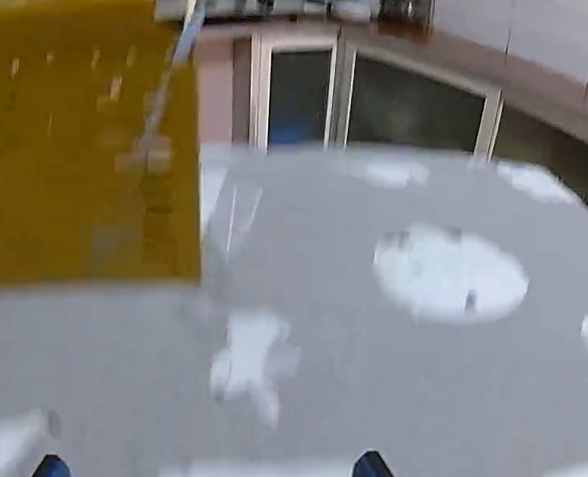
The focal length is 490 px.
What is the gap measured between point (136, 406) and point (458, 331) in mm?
177

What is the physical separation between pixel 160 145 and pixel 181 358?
105mm

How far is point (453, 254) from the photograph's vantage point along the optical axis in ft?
1.077

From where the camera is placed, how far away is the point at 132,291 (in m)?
0.262

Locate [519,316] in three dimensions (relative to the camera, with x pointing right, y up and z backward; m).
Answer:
(0.142, -0.042, -0.282)

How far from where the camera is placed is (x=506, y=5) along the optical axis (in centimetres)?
151.2

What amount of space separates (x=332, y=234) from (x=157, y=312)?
132 mm

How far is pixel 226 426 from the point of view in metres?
0.194

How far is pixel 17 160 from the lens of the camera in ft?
0.715

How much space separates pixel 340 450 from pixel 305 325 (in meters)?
0.077

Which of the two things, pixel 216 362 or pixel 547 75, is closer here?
pixel 216 362

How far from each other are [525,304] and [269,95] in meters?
1.194

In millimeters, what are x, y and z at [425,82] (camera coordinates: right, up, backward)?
(371, 439, -1284)

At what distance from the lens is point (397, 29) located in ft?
4.996

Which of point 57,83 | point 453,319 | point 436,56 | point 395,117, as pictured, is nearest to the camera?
point 57,83

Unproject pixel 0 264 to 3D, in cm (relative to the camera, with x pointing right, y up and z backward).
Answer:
(-16.7, -1.0, -24.5)

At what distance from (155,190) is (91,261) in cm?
5.8

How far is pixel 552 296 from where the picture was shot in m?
0.306

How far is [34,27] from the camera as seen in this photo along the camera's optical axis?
247mm

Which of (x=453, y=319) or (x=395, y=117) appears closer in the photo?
(x=453, y=319)

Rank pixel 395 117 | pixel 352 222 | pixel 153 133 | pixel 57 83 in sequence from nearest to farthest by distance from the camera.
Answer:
pixel 57 83 < pixel 153 133 < pixel 352 222 < pixel 395 117

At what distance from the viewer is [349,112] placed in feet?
5.023
